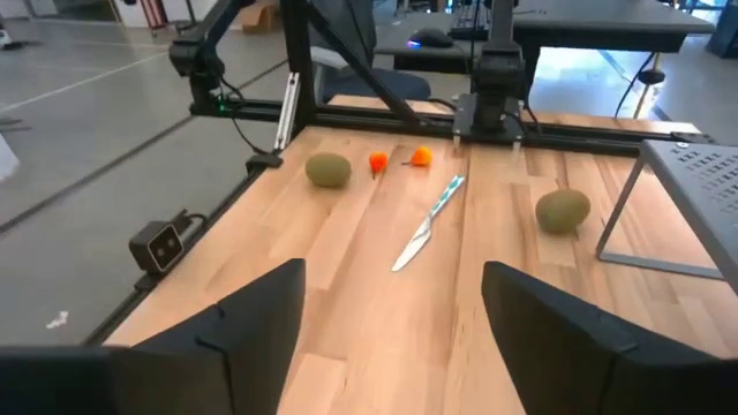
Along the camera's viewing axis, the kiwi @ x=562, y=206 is 0.469m out.
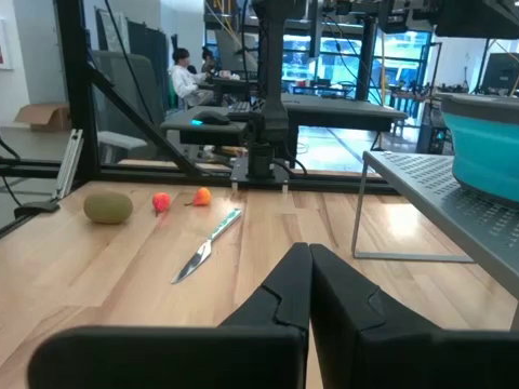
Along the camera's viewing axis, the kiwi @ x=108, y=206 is 0.537m out.
